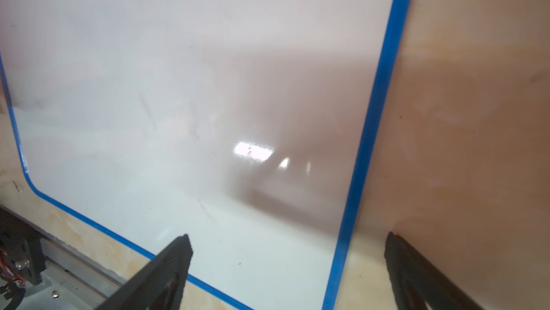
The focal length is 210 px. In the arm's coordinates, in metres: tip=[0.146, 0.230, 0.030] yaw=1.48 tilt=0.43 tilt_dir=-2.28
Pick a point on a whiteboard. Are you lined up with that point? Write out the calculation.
Whiteboard: at (188, 66)
Going straight down, the gripper lands at: (300, 220)
Gap right in the picture ≈ -0.064 m
Gap up in the picture ≈ 0.077 m
Picture right, in the arm's axes = (cos(yaw), sin(yaw)) = (cos(1.48), sin(1.48)) = (0.091, 0.996)
Picture up, in the arm's axes = (-sin(yaw), cos(yaw)) = (-0.996, 0.091)
Move = gap right × picture right + gap up × picture up = -0.064 × (0.091, 0.996) + 0.077 × (-0.996, 0.091) = (-0.083, -0.057) m
Target = tip + move = (0.146, 0.230) + (-0.083, -0.057) = (0.063, 0.173) m
Length of the move = √((-0.083)² + (-0.057)²) = 0.101 m
Lined up (within 0.02 m)? 0.101 ≥ 0.02, so no
